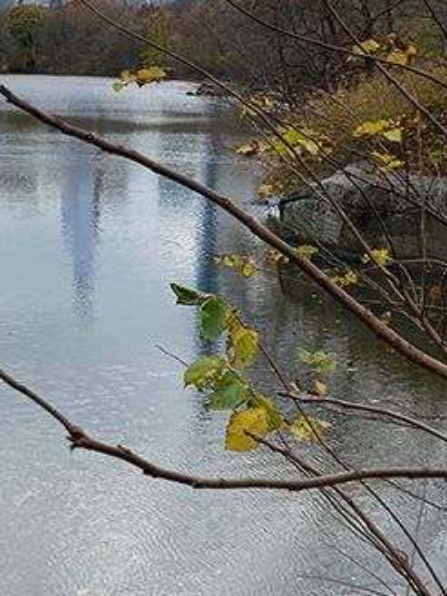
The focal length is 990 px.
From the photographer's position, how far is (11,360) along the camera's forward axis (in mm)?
5928

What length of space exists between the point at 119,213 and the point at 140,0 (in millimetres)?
37117

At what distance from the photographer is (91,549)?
12.7 ft

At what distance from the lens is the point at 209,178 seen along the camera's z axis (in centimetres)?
1359

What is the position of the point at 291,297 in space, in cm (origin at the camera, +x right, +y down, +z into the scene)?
(54, -3, 811)

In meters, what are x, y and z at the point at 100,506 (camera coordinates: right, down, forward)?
(-0.51, 0.84, 4.25)

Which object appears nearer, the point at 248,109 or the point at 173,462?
the point at 248,109

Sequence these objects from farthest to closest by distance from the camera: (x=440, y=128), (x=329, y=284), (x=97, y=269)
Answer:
(x=97, y=269)
(x=440, y=128)
(x=329, y=284)

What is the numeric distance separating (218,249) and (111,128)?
11130 millimetres

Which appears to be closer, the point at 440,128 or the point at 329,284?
the point at 329,284

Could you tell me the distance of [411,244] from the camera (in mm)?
9020

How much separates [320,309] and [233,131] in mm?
14327

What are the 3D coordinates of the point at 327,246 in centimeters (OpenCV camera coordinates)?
(97, -51, 949)

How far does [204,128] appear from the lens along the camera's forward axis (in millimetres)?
22411

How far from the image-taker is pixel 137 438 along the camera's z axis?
4933mm

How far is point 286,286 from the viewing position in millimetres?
8499

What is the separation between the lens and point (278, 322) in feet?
24.1

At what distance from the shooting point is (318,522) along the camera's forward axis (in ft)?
13.9

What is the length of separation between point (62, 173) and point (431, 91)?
6.02m

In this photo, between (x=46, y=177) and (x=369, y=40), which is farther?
(x=46, y=177)

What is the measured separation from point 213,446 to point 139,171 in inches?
420

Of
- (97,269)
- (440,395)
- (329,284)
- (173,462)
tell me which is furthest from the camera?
(97,269)

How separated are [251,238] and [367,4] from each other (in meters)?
5.60
